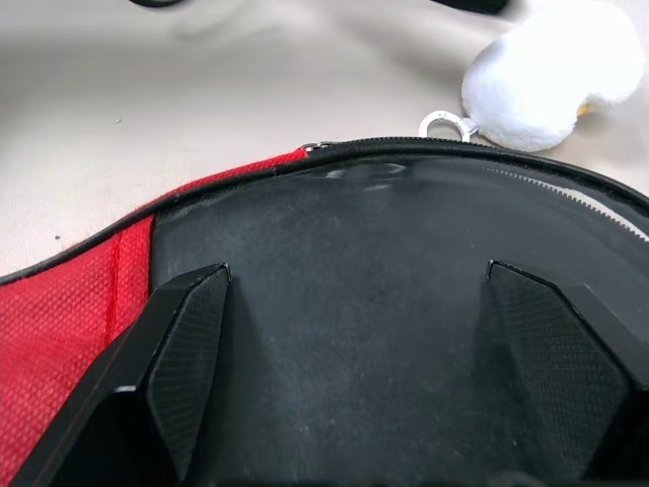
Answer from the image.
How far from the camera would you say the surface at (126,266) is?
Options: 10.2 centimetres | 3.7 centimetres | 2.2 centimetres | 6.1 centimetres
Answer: 10.2 centimetres
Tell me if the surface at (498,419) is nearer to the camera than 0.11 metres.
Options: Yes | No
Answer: Yes
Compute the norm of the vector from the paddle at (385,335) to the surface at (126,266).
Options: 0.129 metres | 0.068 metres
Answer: 0.068 metres
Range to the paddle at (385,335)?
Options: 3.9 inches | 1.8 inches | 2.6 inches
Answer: 3.9 inches
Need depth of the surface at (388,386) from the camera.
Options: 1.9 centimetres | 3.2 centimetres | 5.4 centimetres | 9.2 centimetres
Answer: 9.2 centimetres
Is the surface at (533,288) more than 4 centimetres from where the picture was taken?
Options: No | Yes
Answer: Yes
